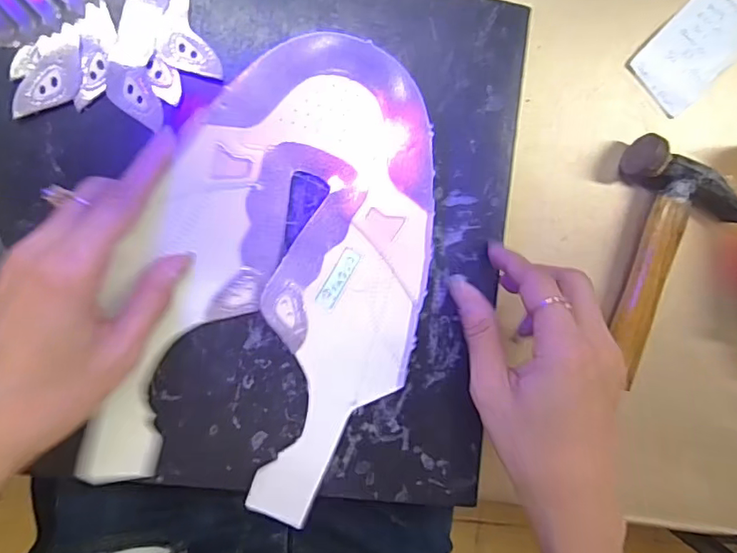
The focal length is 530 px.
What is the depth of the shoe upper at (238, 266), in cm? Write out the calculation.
Edges: (353, 36), (250, 510)
Actual size ≈ 26.3 cm
Size in the image = √((353 - 250)² + (510 - 36)²) = 485 px
Distance from the camera = focal length × actual size / size in the image = 530 × 26.3 / 485 = 28.7 cm
